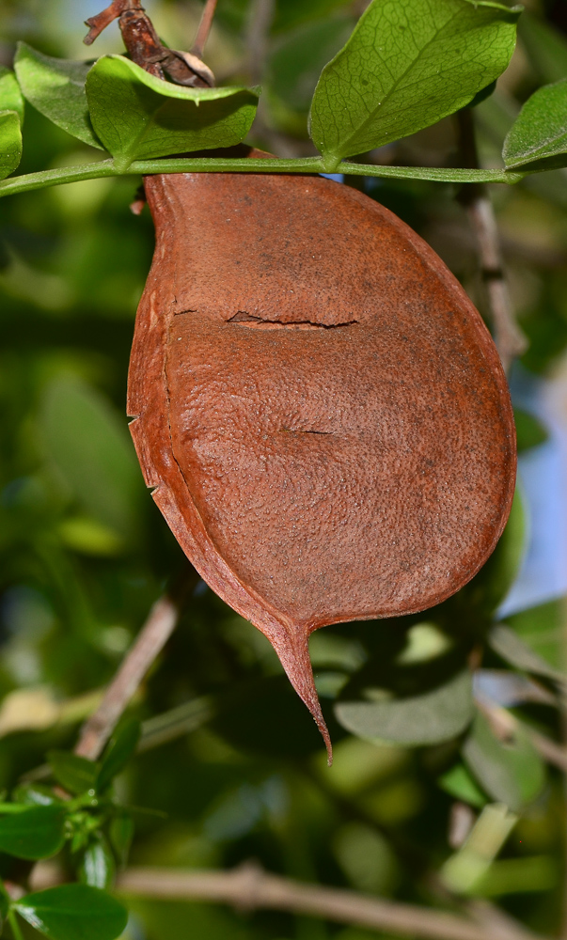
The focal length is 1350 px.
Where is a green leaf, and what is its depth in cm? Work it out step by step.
Pixel: (162, 112)
Edge pixels: (88, 102), (250, 125)
Apparent span = sqrt((250 - 88)^2 + (125 - 102)^2) = 164 px
True span ≈ 1.9 cm
Depth = focal length * true span / apparent span = 1350 * 1.9 / 164 = 15.6 cm
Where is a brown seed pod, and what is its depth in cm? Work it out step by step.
Pixel: (316, 408)
Edge pixels: (236, 178), (386, 615)
Apparent span = sqrt((386 - 236)^2 + (615 - 178)^2) = 462 px
True span ≈ 5.5 cm
Depth = focal length * true span / apparent span = 1350 * 5.5 / 462 = 16.1 cm
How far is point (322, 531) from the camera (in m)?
0.158
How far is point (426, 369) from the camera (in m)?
0.161
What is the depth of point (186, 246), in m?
0.162
